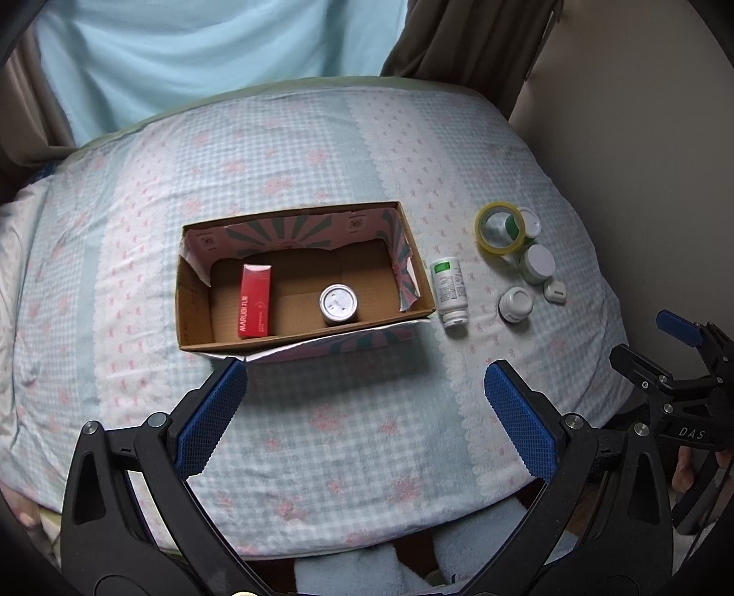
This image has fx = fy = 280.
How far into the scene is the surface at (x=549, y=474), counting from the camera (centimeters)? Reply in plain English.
From where the picture was taken, the surface at (x=549, y=474) is about 5.4 centimeters away.
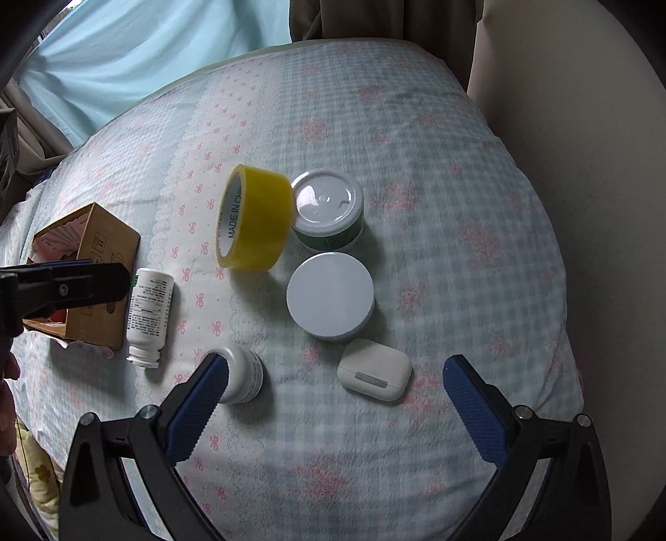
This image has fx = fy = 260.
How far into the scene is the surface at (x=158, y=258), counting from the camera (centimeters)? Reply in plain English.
From where the picture was taken, the surface at (x=158, y=258) is about 27.5 centimeters away.
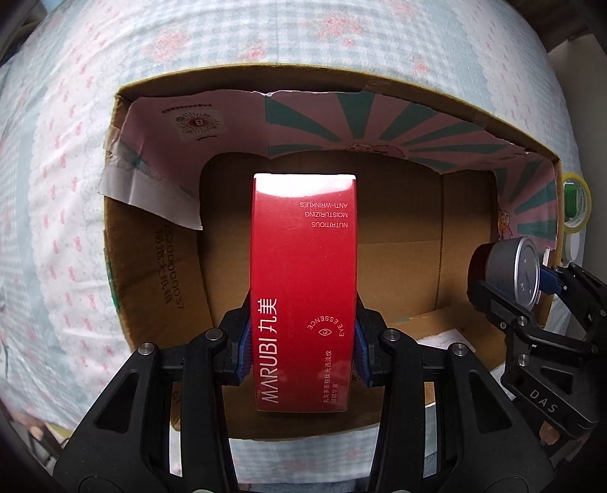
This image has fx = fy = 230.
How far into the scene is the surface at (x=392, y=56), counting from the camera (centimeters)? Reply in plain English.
From where the picture was taken, the surface at (x=392, y=56) is about 16.9 centimeters away.
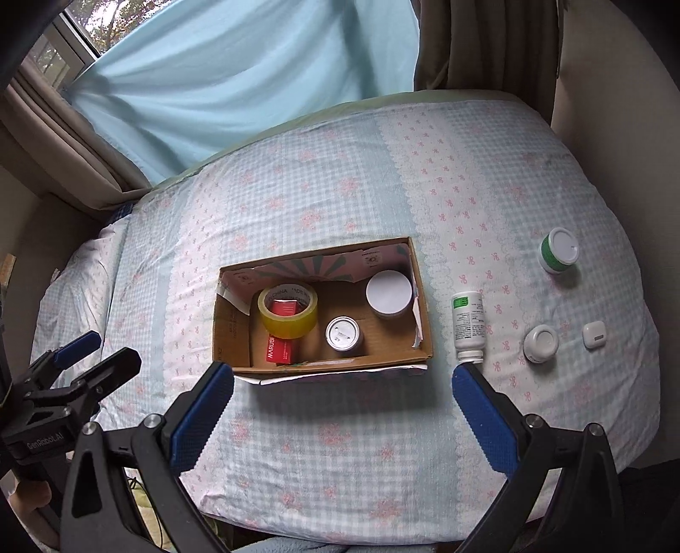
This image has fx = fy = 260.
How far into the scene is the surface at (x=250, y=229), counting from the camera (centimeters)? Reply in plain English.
From where the picture was taken, the surface at (x=250, y=229) is about 55.3 centimeters away.
